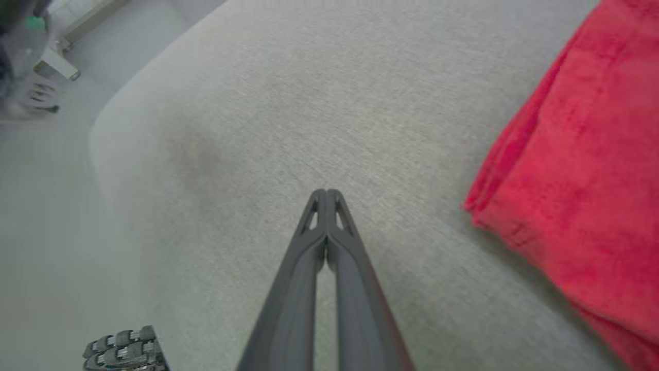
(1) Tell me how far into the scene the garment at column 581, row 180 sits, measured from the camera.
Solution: Roughly 8.5 centimeters.
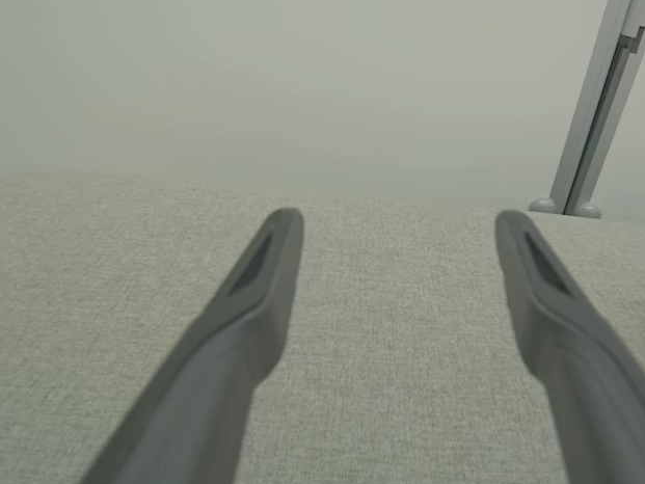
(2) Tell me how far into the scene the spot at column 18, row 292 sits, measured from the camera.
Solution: Roughly 32.8 centimeters.
